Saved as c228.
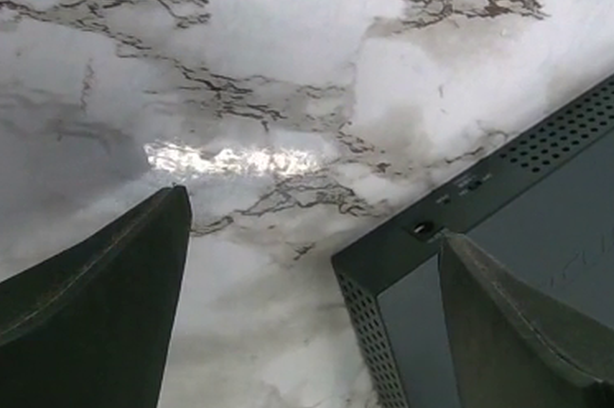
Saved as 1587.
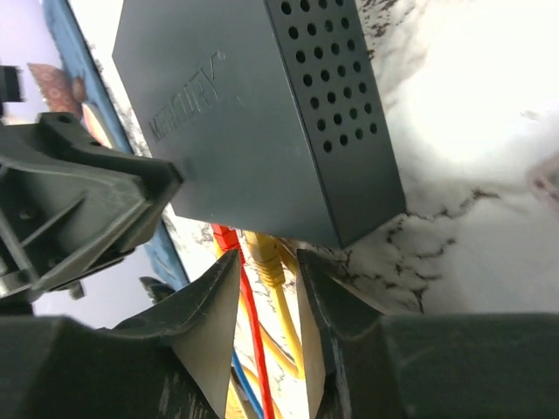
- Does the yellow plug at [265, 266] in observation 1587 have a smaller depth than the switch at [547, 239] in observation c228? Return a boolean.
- true
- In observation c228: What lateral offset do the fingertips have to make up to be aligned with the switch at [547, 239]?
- 8.0 cm to the right
